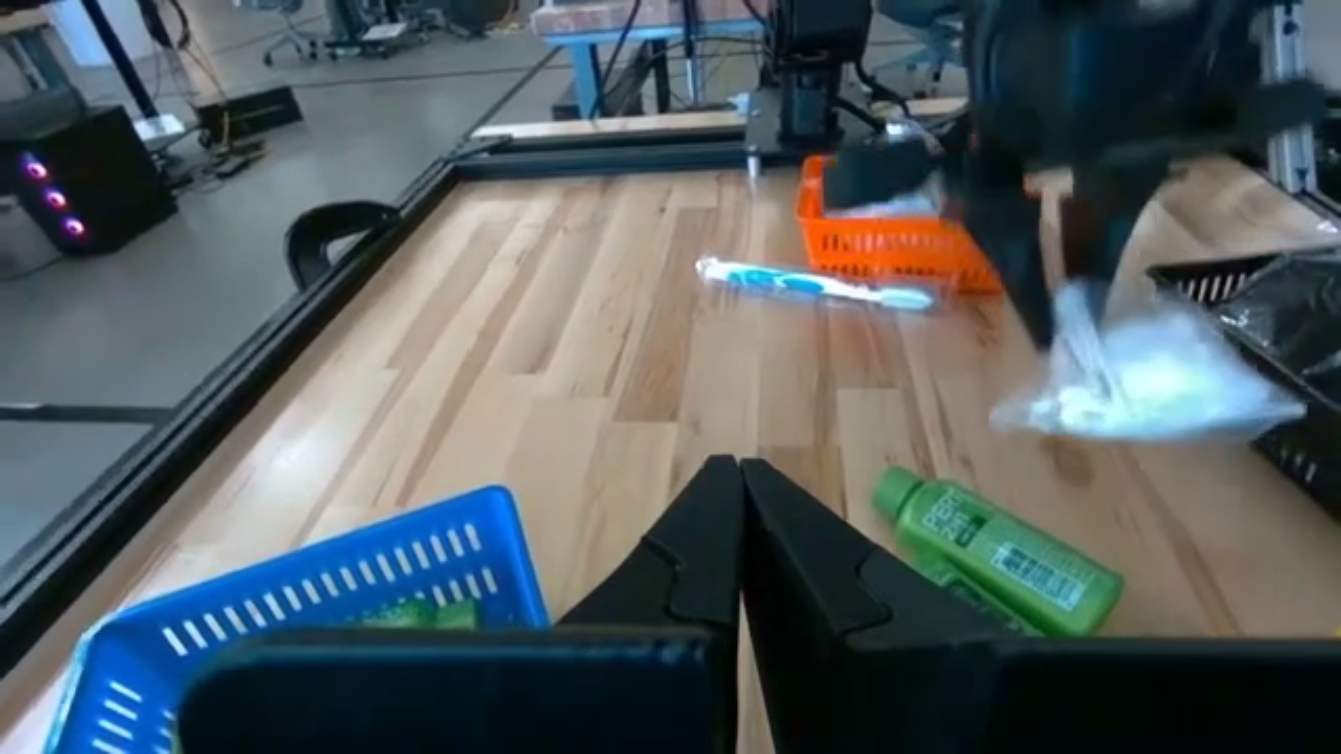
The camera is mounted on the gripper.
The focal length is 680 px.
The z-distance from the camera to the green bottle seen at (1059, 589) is 26 centimeters.
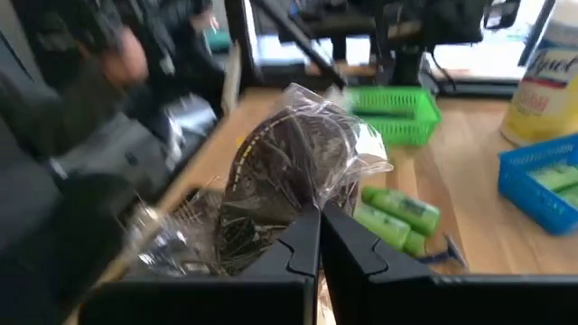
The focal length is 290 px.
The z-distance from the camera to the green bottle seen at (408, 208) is 35 centimeters.
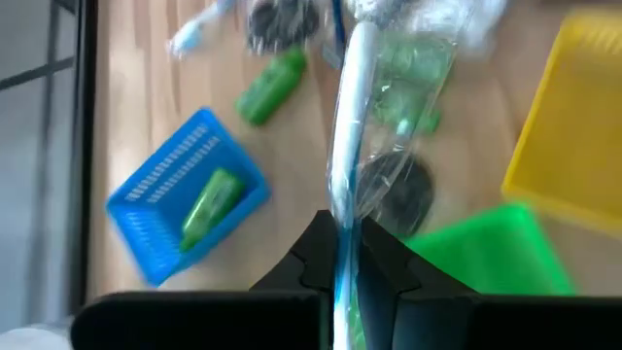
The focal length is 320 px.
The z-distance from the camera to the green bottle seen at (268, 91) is 35 centimeters.
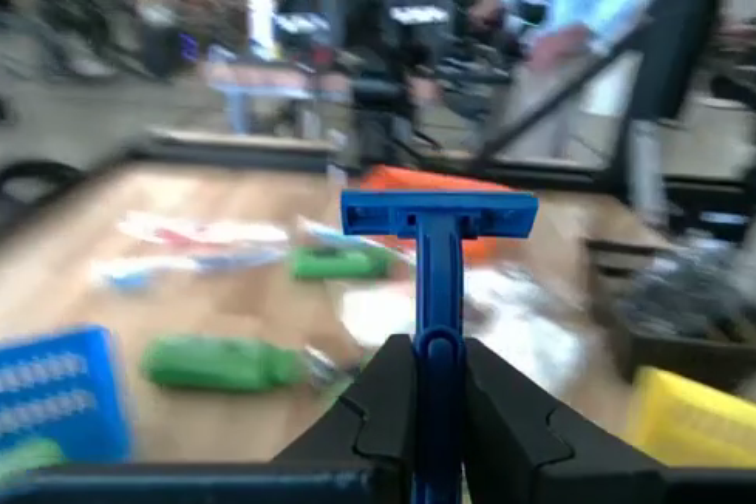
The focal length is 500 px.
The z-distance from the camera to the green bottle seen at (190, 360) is 33 centimeters.
